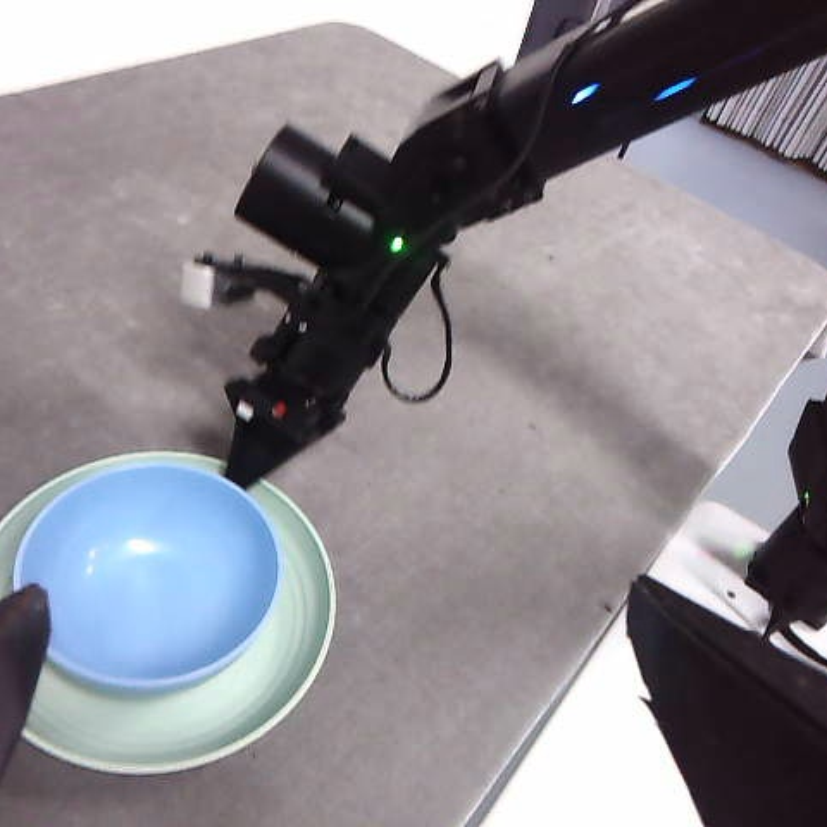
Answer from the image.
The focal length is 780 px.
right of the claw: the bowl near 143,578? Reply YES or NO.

NO

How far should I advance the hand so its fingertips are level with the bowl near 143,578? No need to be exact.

Approximately 30 centimeters.

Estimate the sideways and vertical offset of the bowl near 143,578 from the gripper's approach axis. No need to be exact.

12 centimeters left / 19 centimeters down.

